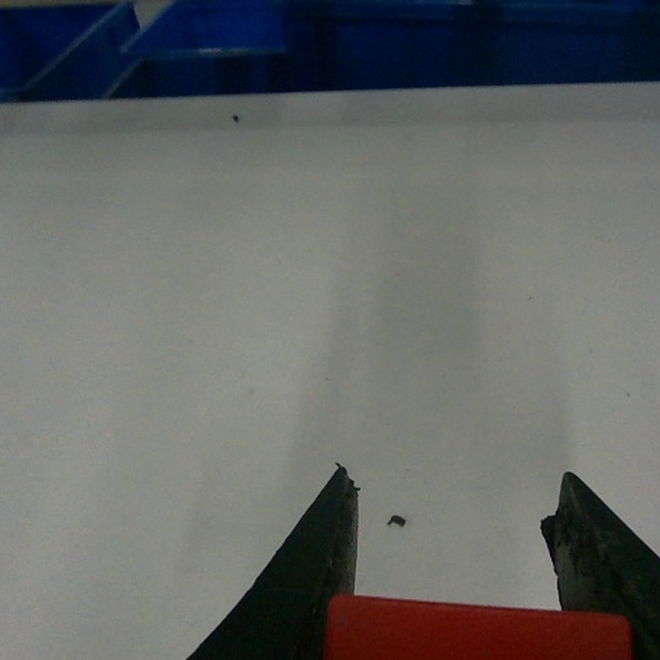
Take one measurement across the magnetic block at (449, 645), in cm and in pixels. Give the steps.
Physical size ≈ 3.5 cm
Edge pixels: (326, 645), (631, 645)
Size in pixels = 631 − 326 = 305 px
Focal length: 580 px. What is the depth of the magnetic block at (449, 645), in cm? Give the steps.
Depth = focal length × physical size / size in pixels = 580 × 3.5 / 305 = 6.7 cm
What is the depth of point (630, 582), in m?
0.074
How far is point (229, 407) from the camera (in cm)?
25.3
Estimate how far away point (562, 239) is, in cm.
29.2
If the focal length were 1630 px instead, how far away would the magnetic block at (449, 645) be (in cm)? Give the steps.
Depth = focal length × physical size / size in pixels = 1630 × 3.5 / 305 = 18.7 cm
